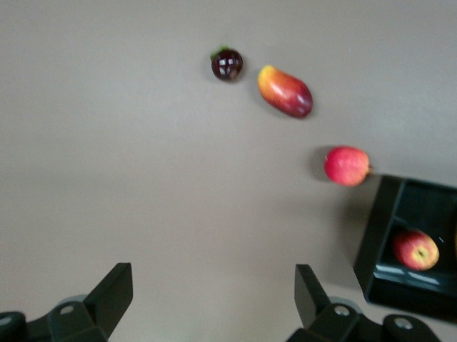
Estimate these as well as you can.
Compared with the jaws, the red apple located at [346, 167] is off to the right.
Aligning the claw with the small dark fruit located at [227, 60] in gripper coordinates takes 0.003 m right and 0.243 m up.
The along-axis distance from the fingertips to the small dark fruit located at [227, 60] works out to 0.371 m.
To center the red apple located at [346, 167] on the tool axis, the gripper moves 0.219 m right and 0.045 m up.
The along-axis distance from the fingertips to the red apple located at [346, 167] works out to 0.339 m.
